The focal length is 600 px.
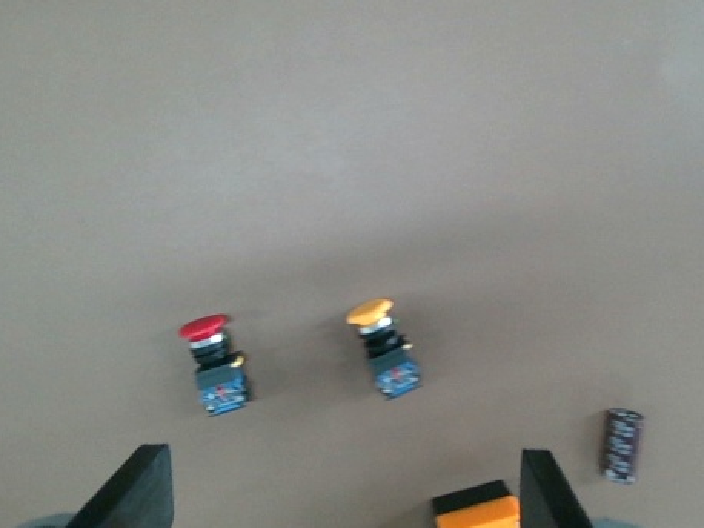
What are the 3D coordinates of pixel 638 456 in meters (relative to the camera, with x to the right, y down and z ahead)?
(0.274, 0.184, 0.553)

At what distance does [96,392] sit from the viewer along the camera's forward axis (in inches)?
20.72

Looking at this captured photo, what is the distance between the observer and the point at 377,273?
1.714ft

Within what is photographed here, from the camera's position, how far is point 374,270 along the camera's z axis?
0.522 meters

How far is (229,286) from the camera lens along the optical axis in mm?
520

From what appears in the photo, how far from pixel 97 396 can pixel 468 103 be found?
1.337 ft

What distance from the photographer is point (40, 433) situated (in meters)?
0.528

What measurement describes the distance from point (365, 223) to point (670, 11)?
1.091 feet

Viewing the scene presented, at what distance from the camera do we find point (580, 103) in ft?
1.675

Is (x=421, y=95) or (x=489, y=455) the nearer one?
(x=421, y=95)

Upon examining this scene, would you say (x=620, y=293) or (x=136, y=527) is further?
(x=620, y=293)

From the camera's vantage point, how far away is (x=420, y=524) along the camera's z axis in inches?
21.71

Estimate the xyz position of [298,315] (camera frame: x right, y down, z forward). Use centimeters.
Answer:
(-4.5, 4.4, 52.5)

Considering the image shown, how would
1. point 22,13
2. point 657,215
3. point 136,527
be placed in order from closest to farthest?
point 136,527 < point 22,13 < point 657,215

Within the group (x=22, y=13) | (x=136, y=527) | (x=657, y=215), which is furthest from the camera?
(x=657, y=215)

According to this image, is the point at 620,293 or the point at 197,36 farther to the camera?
the point at 620,293

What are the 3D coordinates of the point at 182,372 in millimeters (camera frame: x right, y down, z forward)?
(-146, 93, 527)

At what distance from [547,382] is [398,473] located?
16.0 centimetres

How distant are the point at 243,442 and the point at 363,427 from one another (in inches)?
4.20

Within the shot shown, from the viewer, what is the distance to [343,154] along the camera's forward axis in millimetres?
509

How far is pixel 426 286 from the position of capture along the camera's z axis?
1.723 ft

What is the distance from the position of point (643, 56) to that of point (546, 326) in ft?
0.846

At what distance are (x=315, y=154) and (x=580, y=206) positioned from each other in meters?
0.240
